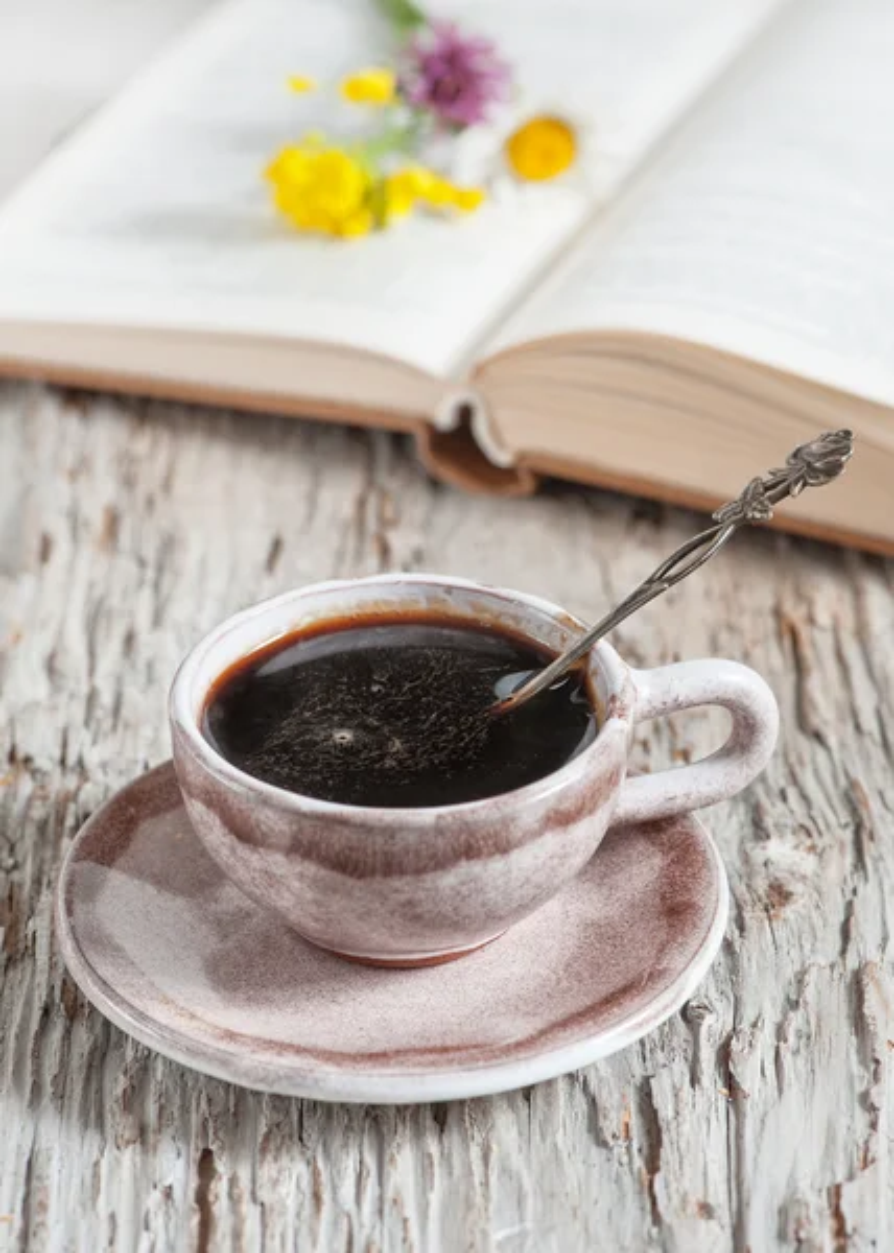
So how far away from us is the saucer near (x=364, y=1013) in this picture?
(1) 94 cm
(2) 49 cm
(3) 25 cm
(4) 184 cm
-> (2) 49 cm
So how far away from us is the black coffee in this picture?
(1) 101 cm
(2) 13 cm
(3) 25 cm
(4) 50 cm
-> (4) 50 cm
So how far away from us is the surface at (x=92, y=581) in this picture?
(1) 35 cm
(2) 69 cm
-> (2) 69 cm
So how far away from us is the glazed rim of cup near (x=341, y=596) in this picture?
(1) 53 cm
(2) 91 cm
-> (1) 53 cm
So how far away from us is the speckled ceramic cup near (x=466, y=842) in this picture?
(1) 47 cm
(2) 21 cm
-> (1) 47 cm
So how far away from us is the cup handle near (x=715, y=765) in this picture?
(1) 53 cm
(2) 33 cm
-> (1) 53 cm
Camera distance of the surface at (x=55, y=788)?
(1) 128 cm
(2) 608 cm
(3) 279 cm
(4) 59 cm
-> (4) 59 cm
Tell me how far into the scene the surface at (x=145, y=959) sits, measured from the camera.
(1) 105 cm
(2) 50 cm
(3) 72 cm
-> (2) 50 cm
